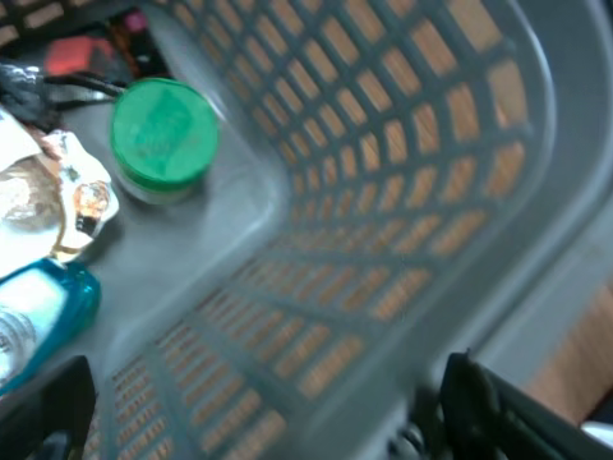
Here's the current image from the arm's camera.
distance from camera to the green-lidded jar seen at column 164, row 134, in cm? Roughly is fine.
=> 24
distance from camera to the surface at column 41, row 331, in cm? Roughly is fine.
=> 16
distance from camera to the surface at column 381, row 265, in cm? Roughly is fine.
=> 18
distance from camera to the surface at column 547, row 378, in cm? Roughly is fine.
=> 50
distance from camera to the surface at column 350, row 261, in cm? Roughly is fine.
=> 21
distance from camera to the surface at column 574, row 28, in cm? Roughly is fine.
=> 16
